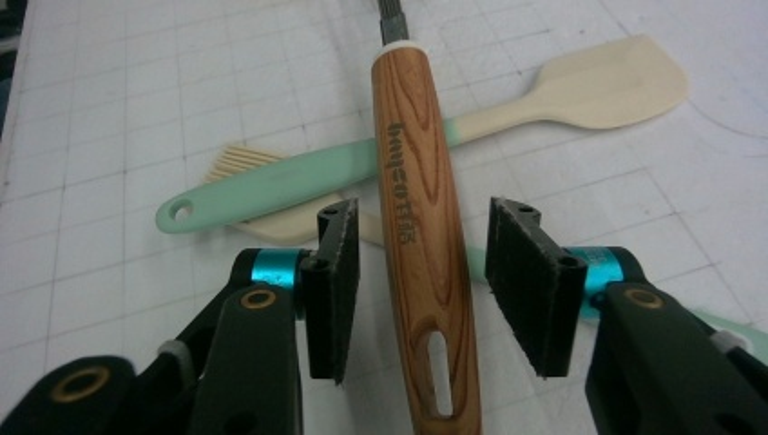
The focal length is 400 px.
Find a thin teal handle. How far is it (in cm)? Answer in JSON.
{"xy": [288, 182], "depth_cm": 12.9}
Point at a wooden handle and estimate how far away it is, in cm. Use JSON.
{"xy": [419, 205], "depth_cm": 10.7}
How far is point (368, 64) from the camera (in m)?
0.173
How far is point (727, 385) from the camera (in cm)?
5.0
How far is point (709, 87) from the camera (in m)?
0.160
